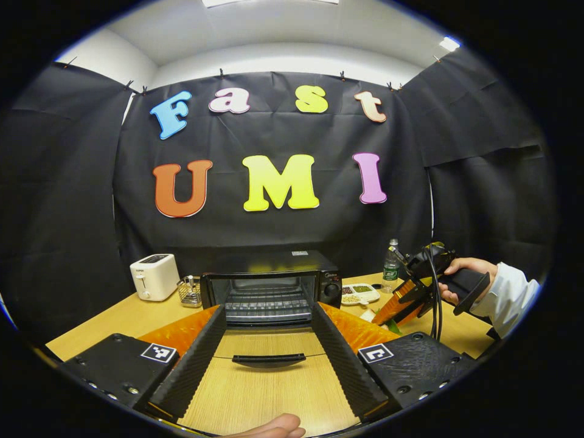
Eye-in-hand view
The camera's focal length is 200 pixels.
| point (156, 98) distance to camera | 794mm |
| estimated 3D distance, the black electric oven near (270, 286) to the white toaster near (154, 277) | 420mm |
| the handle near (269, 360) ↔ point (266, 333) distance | 166mm |
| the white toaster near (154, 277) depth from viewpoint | 526mm |
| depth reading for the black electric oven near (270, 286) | 646mm |
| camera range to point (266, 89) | 932mm |
